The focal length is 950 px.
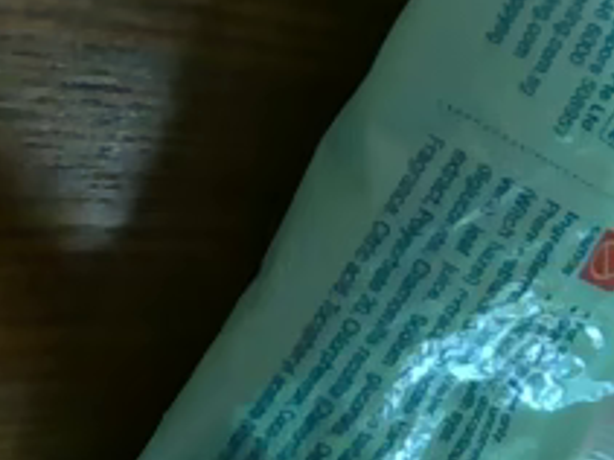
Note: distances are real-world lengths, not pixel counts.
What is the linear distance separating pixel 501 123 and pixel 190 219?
0.031 metres

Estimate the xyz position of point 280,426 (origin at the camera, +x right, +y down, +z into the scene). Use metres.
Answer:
(-0.003, 0.019, 0.093)

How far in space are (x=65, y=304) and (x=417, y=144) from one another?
36mm

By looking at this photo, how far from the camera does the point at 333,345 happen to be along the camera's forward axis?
0.091m

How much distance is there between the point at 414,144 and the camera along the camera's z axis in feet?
0.285

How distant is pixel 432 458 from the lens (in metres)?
0.095

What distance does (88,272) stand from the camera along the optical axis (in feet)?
0.291

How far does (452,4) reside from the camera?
3.34 inches

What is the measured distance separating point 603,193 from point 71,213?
49 mm

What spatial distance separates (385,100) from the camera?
8.7cm

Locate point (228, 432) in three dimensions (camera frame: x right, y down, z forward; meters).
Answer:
(-0.008, 0.020, 0.093)

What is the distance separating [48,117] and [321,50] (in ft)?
0.090

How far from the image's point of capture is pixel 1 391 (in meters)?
0.090

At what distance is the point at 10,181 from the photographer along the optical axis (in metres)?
0.080

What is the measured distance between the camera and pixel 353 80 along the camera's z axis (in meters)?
0.095

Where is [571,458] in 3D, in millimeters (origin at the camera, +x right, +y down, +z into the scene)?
(27, 23, 98)
